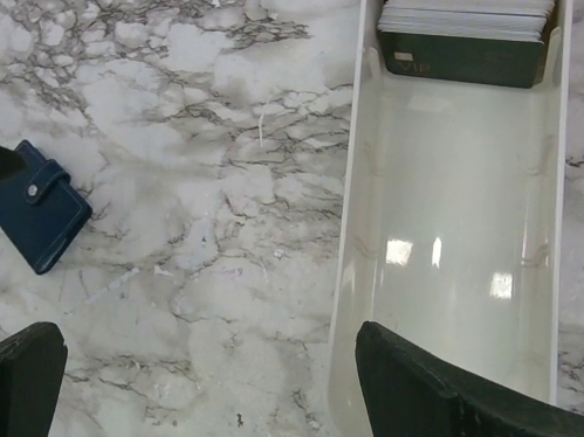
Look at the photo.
Operator: If I slice the image with a vertical cut through the gripper, which piece, left or right, would contain the wallet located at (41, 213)?
[1] right
[2] left
Robot: [2]
Operator: Moving the wallet the least distance sideways to touch a side border, which border, left or right, would it touch?
[1] right
[2] left
Robot: [2]
Operator: If a marble started at the white tray located at (454, 166) and rolled straight toward the left edge of the photo, would it cross the photo's centre line?
[1] no
[2] yes
Robot: [2]
Operator: What sign is the white tray located at (454, 166)'s horizontal offset from centre if leftward counts as positive, negative or positive?
[1] positive
[2] negative
Robot: [2]
